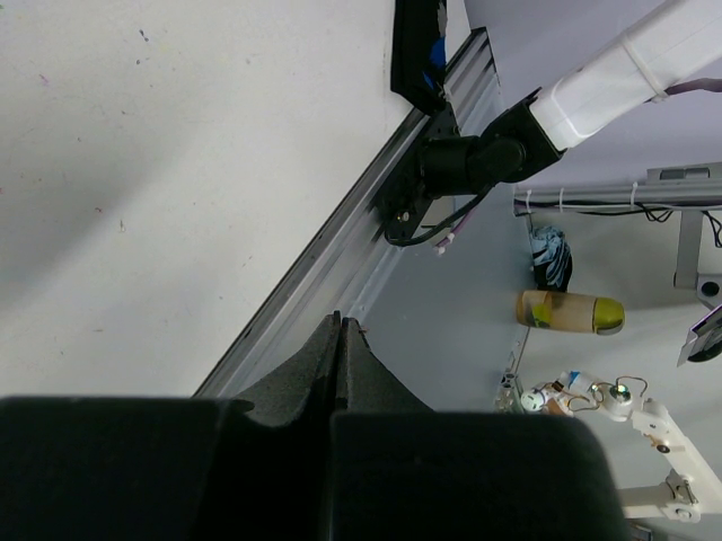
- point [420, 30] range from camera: 46.5 cm
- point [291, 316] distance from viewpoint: 35.4 cm
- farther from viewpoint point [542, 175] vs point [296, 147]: point [542, 175]
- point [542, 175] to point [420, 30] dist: 40.2 cm
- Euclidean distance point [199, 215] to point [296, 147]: 10.5 cm
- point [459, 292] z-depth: 61.4 cm
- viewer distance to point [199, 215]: 28.3 cm
